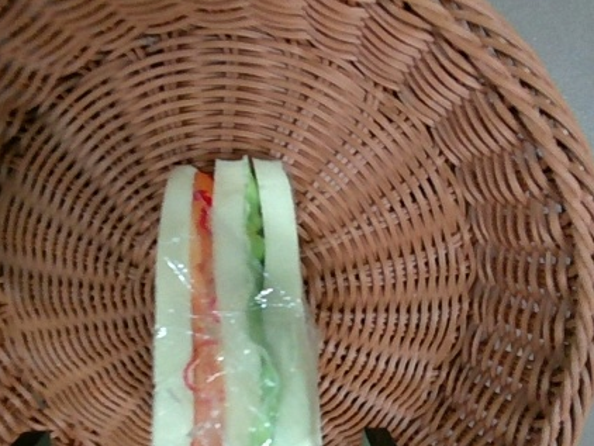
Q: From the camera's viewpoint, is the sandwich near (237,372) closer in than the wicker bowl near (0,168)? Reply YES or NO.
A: YES
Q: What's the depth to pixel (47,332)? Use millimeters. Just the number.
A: 247
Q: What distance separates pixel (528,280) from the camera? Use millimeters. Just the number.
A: 212
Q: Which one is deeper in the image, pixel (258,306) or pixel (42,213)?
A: pixel (42,213)
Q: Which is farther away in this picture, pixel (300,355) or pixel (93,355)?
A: pixel (93,355)
